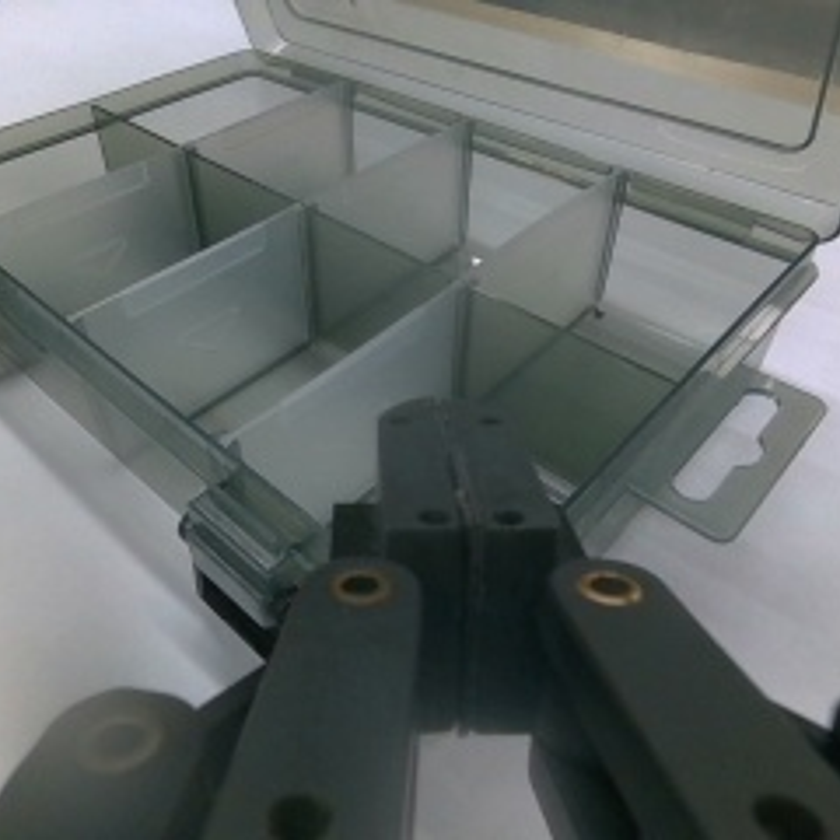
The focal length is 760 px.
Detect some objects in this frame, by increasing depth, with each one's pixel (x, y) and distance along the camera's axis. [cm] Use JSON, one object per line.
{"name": "black plastic part", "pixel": [327, 747], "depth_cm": 6.1}
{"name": "black plastic part", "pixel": [260, 638], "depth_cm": 13.1}

